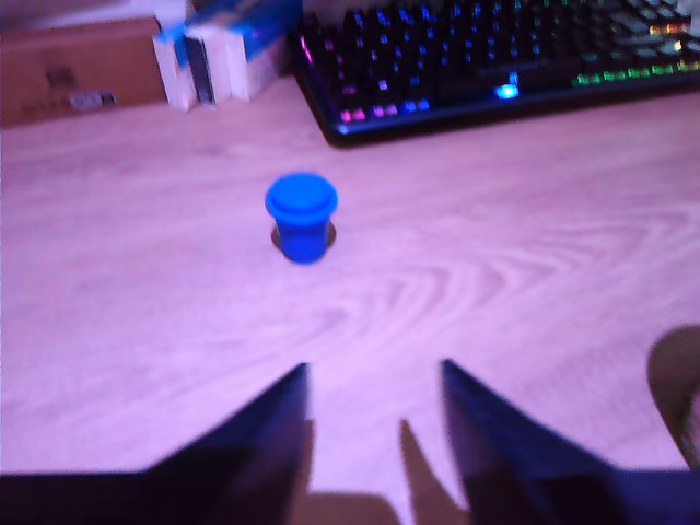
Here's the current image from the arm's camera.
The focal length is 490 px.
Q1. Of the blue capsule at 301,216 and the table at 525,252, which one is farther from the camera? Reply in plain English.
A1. The table, by depth.

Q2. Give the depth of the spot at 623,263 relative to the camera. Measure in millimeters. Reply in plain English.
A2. Roughly 278 millimetres from the viewpoint.

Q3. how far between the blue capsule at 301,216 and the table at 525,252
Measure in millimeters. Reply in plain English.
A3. Approximately 131 millimetres.

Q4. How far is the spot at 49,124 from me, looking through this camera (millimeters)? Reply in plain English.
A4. 354 millimetres or so.

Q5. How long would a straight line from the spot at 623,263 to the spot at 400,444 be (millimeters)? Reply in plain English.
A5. 170 millimetres

